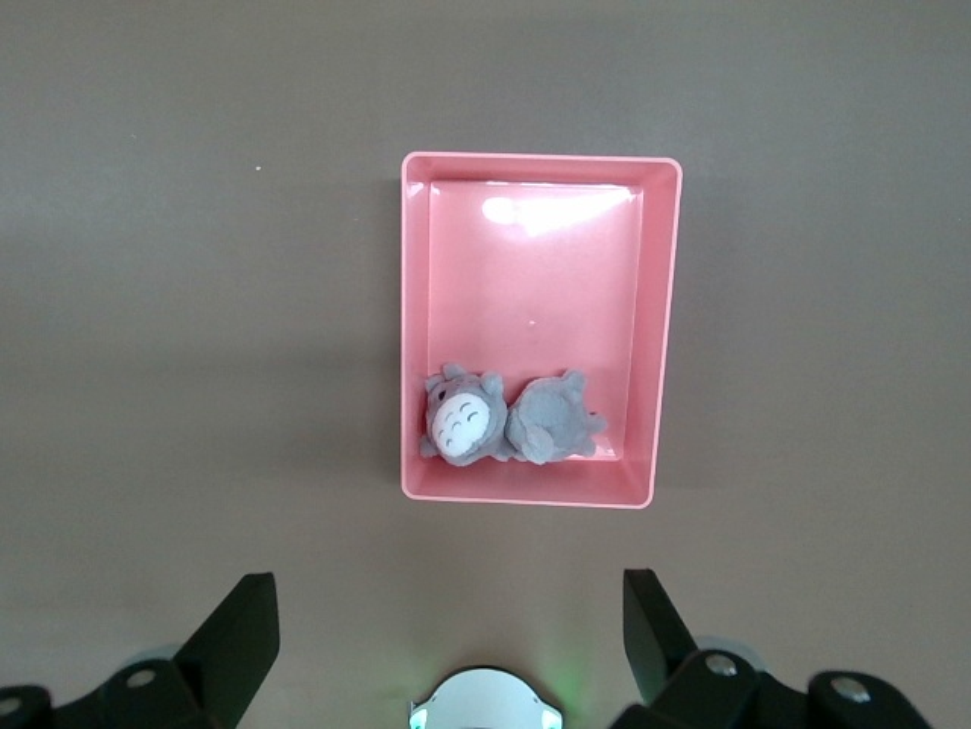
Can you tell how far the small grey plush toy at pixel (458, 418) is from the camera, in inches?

22.7in

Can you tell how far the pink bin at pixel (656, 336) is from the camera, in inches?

21.5in

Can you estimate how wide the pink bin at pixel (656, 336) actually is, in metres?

0.245m

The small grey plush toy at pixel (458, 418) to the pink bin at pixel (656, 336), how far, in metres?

0.203m

